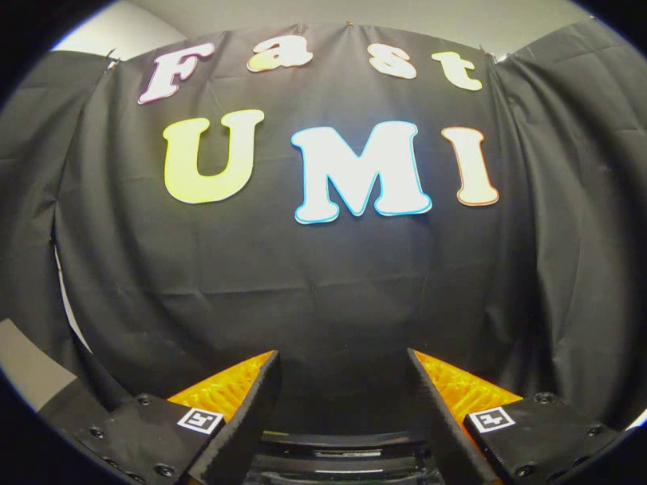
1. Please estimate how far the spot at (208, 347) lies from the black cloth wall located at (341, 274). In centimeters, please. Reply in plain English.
The distance separating the spot at (208, 347) and the black cloth wall located at (341, 274) is roughly 46.7 centimetres.
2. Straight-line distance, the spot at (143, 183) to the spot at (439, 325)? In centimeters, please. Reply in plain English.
The actual distance between the spot at (143, 183) and the spot at (439, 325) is close to 101.2 centimetres.
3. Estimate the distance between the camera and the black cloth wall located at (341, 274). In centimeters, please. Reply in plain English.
The range from the camera to the black cloth wall located at (341, 274) is 65.8 centimetres.
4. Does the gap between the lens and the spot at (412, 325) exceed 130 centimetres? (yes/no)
no
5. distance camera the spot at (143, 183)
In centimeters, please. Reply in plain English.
In camera coordinates, the spot at (143, 183) has a depth of 63.2 centimetres.
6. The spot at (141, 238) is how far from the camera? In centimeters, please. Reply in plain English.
The distance between the camera and the spot at (141, 238) comes out to 63.3 centimetres.
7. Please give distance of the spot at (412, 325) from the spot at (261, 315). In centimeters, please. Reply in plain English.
Taking depth into account, the spot at (412, 325) and the spot at (261, 315) are 41.6 centimetres apart.
